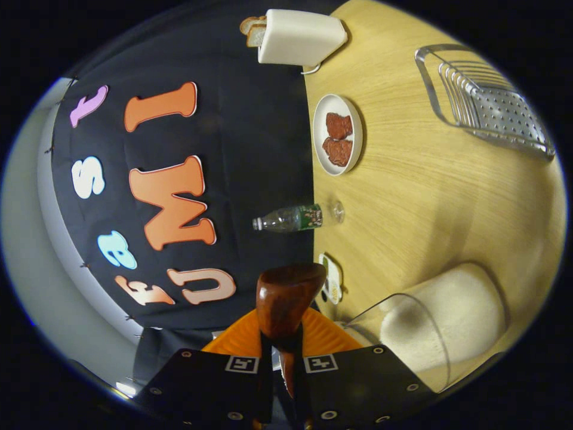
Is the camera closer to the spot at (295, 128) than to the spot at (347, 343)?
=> No
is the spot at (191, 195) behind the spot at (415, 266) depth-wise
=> Yes
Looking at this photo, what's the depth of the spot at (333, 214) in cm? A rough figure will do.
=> 46
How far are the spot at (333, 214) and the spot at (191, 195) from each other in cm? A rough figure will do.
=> 51
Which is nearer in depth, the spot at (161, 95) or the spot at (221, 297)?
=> spot at (161, 95)
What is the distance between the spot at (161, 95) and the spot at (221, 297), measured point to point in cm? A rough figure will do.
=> 108
